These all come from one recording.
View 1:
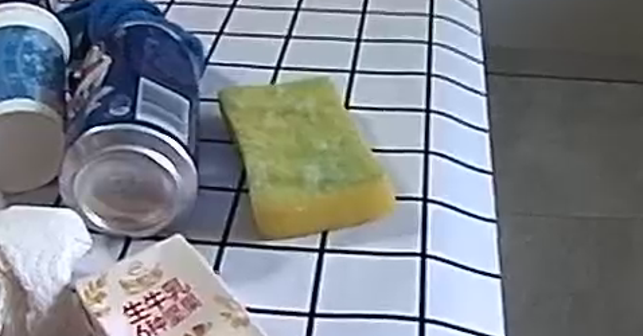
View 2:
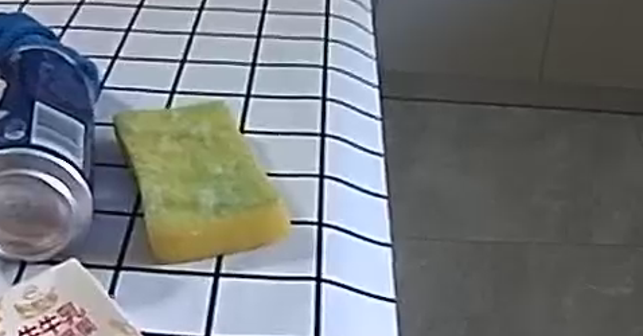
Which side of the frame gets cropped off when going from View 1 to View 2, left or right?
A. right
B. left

B

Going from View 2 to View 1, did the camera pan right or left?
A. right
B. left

B

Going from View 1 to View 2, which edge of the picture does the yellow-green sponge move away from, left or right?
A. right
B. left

A

